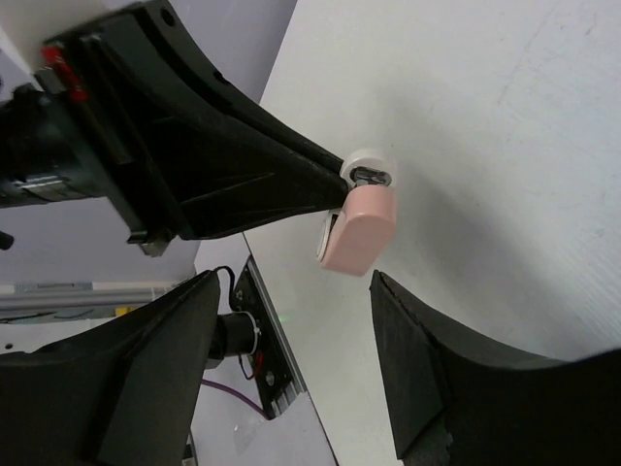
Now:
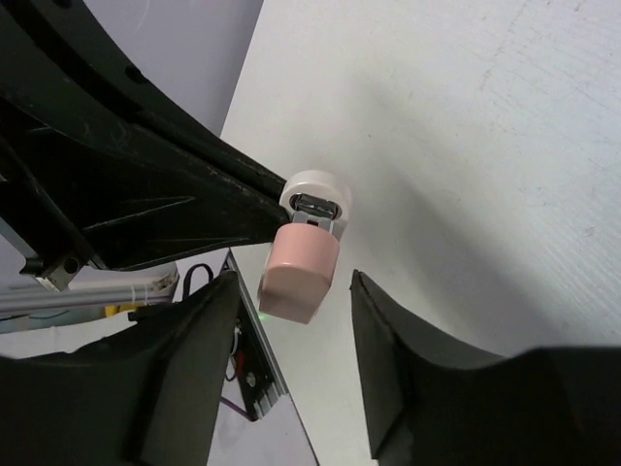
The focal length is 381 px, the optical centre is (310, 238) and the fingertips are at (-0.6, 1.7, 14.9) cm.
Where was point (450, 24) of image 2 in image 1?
[471, 44]
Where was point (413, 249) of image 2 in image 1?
[435, 250]
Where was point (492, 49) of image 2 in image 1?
[510, 67]
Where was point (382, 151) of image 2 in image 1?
[405, 160]
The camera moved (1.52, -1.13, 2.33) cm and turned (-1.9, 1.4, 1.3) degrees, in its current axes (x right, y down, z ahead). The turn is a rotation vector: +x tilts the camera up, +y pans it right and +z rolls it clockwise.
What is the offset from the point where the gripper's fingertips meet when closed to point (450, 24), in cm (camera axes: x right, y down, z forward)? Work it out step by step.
In image 1: (471, 44)
Lens distortion: small
Corrected for the turn = (471, 44) rotated by (1.9, -1.4, -1.3) degrees = (458, 26)
Disparity in x = 458 - 450 = 8 px, too small to triangulate
Depth by eye ≈ 27.7 cm
Right of the camera ≈ 10.3 cm
Down from the camera ≈ -15.8 cm
From the fingertips = (right, down, depth) - fingertips = (10.3, -15.8, 27.7) - (-0.6, 1.7, 14.9) = (10.9, -17.5, 12.8) cm
If I closed now, would that point be between the fingertips? no
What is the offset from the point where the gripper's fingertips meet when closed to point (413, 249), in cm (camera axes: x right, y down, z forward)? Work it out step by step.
In image 1: (435, 250)
Lens distortion: small
Corrected for the turn = (435, 250) rotated by (1.9, -1.4, -1.3) degrees = (425, 235)
Disparity in y = 235 - 249 = -14 px
Pixels from centre = 235 - 238 = -3 px
Depth = (focal length · move down - pixels from centre · move ahead) / disparity = (381 · (-1.13) - (-3) · 2.33) / (-14) = (-430.53 - (-6.99)) / (-14) = -423.54 / (-14) = 30.3 cm
Right of the camera = (x - centre x) · depth / focal length = (413 - 310) · 30.3 / 381 = 8.2 cm
Down from the camera = (y - centre y) · depth / focal length = (249 - 238) · 30.3 / 381 = 0.9 cm
From the fingertips = (right, down, depth) - fingertips = (8.2, 0.9, 30.3) - (-0.6, 1.7, 14.9) = (8.8, -0.8, 15.4) cm
If I closed now, would that point be between the fingertips? no
